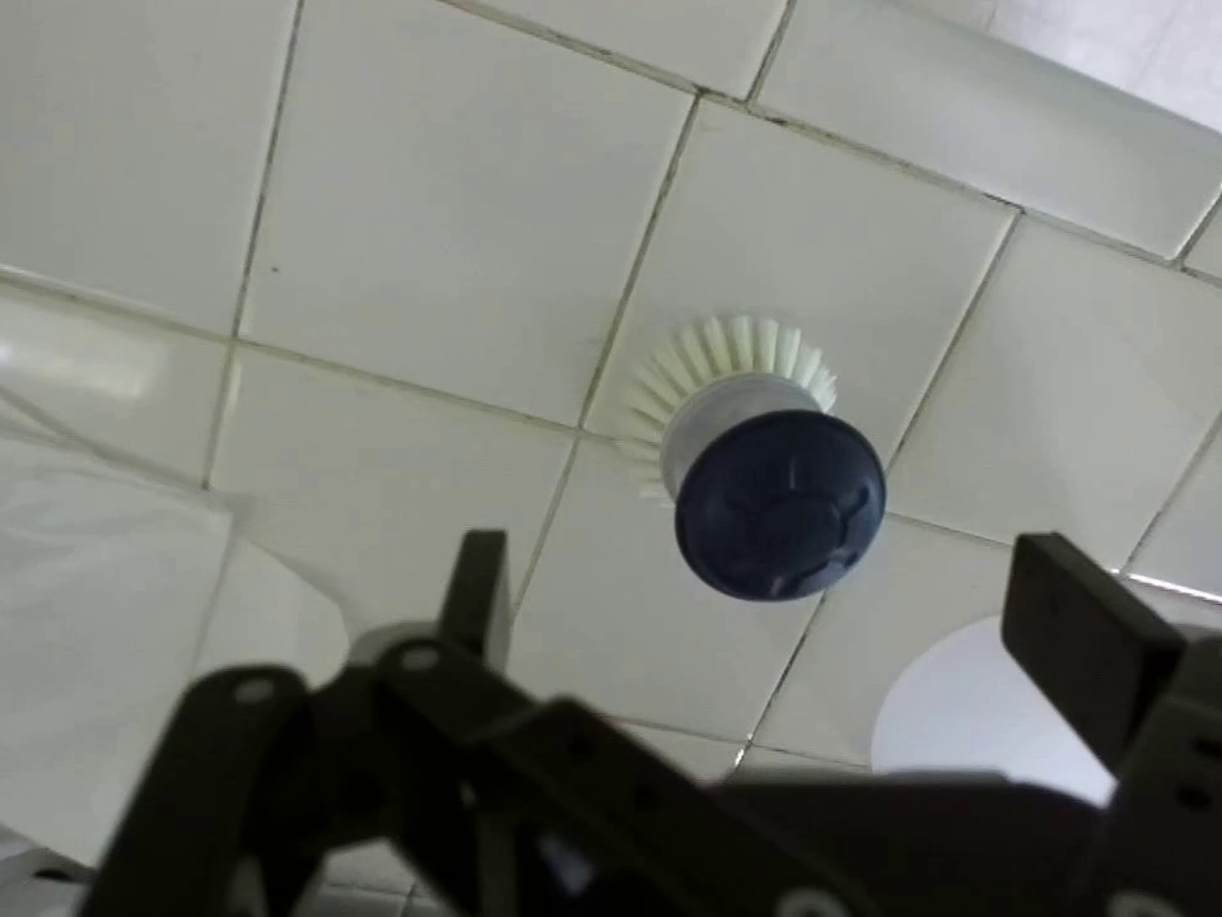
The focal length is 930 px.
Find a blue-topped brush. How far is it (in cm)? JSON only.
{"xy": [761, 468], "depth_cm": 23.9}
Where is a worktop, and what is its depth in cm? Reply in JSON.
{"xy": [442, 190], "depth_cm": 27.2}
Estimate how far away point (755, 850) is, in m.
0.075
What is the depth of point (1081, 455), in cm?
33.4
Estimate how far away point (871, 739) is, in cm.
38.4
